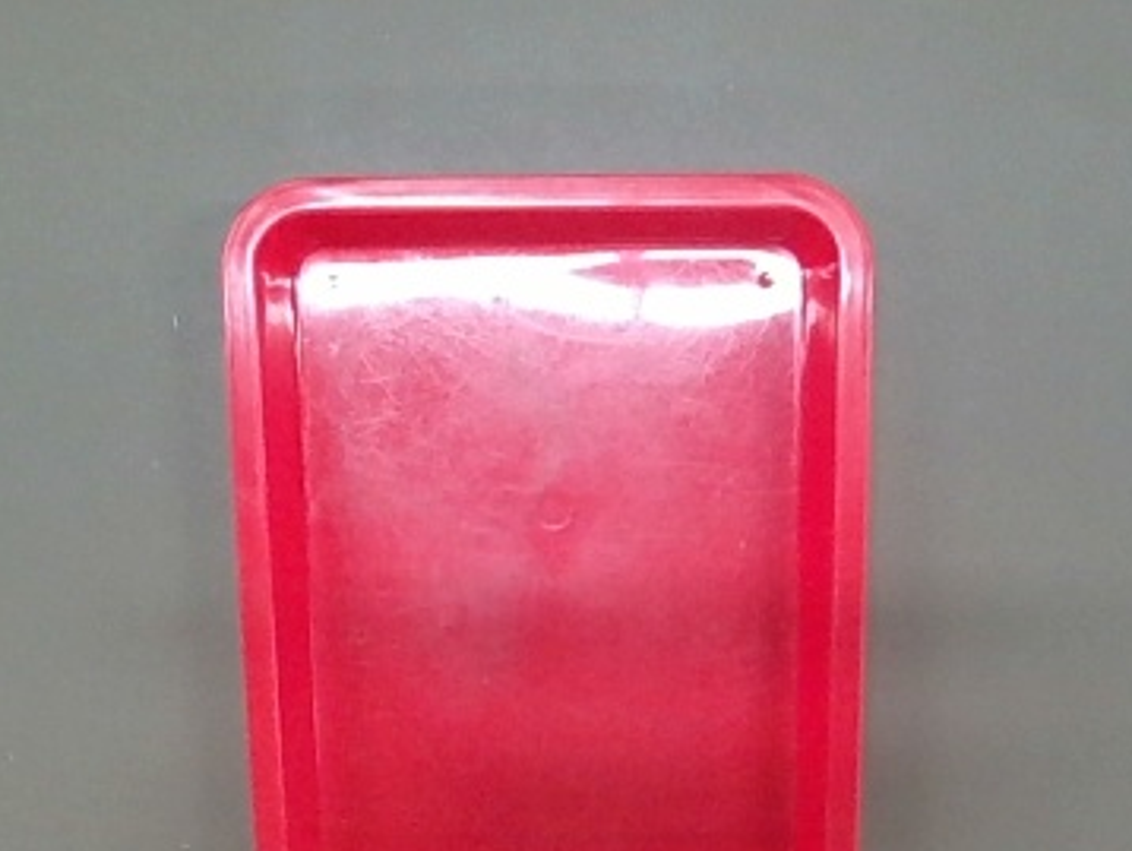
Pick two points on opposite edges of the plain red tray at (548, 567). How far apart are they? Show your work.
Physical span ≈ 26.5 cm
Edge pixels: (238, 570), (864, 563)
Span in the image = √((864 - 238)² + (570 - 563)²) = 626 px
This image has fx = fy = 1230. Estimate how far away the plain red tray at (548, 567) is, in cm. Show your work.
Distance = focal length × physical span / span in the image = 1230 × 26.5 / 626 = 52.1 cm
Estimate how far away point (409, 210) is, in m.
0.498
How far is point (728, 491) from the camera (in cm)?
54.0
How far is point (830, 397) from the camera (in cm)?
51.7
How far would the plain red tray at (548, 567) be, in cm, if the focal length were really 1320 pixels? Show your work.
Distance = focal length × physical span / span in the image = 1320 × 26.5 / 626 = 55.9 cm
